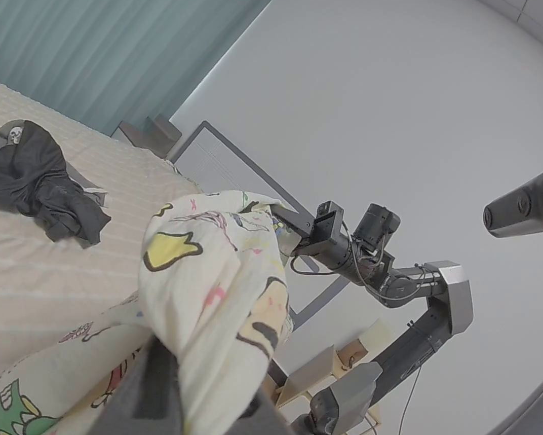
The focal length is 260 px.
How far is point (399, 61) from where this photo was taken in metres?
1.50

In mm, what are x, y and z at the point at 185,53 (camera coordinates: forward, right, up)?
(1635, -583, 1219)

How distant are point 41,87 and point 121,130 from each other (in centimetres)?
73.9

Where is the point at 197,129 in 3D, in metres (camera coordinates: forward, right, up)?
(1.870, -0.543, 0.675)

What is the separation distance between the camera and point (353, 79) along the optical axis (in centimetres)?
158.1

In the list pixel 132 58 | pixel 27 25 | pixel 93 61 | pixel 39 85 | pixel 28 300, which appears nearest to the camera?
pixel 28 300

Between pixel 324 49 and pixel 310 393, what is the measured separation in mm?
2050

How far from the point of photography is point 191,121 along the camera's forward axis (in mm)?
1924

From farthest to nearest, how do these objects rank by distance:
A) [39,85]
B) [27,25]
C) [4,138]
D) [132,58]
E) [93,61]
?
[132,58] > [93,61] > [39,85] > [27,25] > [4,138]

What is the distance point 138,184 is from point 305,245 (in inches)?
42.15

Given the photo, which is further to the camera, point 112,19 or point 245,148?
point 245,148

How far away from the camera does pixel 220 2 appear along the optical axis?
1512mm

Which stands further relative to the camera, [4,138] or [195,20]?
[195,20]

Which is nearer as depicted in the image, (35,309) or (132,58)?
(35,309)

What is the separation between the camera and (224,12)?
1.61 m

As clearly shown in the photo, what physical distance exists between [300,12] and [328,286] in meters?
1.97

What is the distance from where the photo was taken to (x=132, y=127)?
181.2cm

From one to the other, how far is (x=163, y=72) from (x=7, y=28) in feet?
3.67

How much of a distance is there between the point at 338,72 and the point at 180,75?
1.18 m

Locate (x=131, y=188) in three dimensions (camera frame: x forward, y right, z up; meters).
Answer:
(1.085, -0.636, 0.123)

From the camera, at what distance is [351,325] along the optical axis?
1492 millimetres

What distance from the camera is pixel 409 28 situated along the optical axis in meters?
1.50

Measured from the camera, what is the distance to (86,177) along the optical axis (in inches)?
32.41
